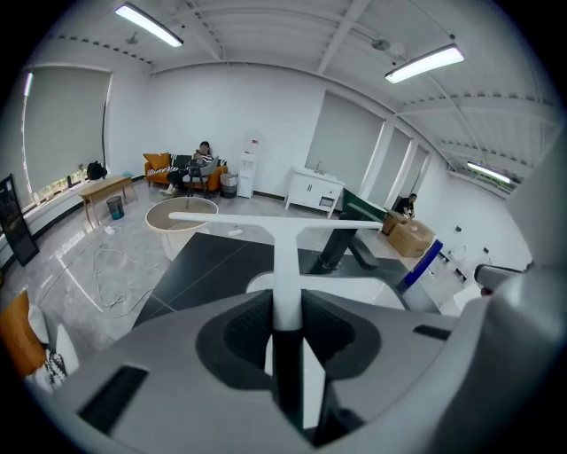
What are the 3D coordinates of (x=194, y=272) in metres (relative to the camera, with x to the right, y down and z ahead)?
(-0.187, 0.097, 0.241)

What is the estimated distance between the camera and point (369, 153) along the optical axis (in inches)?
100.20

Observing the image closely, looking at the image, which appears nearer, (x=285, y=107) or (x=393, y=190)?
(x=285, y=107)

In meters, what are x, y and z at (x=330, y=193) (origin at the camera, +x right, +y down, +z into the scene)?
(0.905, -0.633, 2.465)

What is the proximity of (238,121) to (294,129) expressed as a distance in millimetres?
1092

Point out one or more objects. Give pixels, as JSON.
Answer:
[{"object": "handle", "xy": [285, 266]}]

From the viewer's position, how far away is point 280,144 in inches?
93.88

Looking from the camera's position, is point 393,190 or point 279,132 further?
point 393,190

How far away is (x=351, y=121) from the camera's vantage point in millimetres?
2194

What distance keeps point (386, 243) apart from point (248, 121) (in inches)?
144.93

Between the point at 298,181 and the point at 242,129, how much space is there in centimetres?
150.6

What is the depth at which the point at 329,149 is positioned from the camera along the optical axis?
2506mm

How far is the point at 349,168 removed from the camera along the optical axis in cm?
272.9

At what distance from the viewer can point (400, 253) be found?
211.5cm

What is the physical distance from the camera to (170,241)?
0.76 meters

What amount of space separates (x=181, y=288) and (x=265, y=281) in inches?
6.82

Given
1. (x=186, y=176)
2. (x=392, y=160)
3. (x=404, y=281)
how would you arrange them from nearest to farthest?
(x=404, y=281) → (x=186, y=176) → (x=392, y=160)

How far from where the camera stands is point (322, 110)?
2089mm
